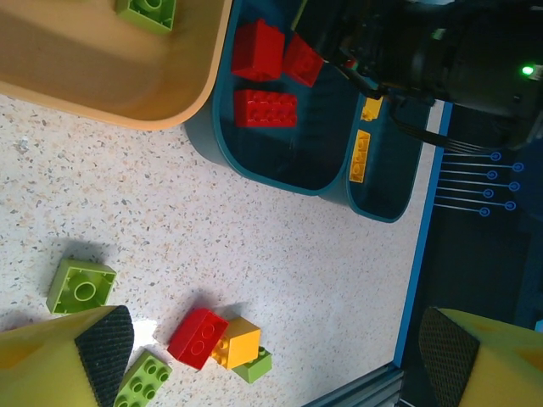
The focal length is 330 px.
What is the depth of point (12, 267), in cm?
20.7
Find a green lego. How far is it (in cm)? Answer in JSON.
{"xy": [81, 284], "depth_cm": 21.7}
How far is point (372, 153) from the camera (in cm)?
47.9
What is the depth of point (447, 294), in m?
0.669
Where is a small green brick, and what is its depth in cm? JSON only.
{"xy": [255, 369], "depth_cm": 33.3}
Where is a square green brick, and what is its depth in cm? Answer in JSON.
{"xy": [151, 16], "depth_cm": 22.5}
